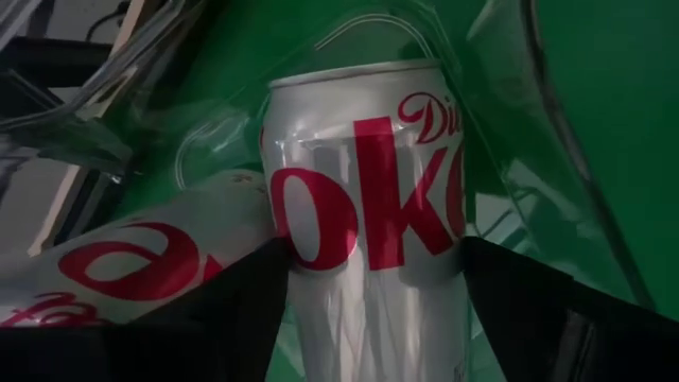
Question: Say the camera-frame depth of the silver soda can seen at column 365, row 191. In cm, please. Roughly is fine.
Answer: 9

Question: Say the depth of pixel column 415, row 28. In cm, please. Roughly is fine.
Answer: 13

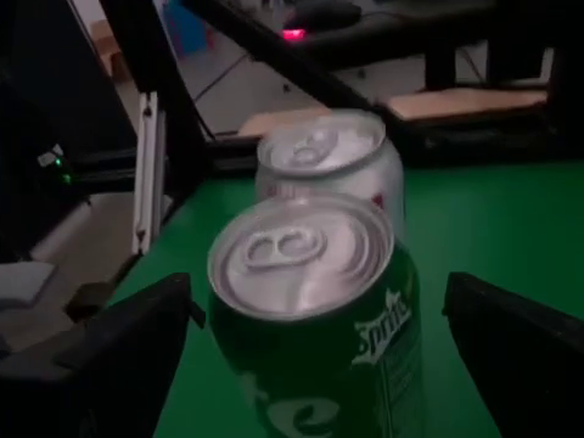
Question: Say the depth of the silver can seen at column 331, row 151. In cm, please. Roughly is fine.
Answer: 17

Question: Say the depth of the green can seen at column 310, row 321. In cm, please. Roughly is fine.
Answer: 9

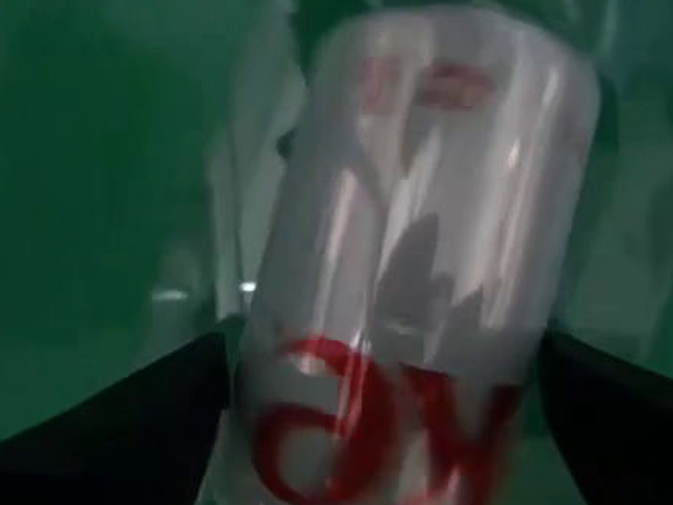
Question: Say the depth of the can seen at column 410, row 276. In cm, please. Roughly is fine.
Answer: 9

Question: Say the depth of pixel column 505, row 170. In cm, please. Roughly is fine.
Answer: 9

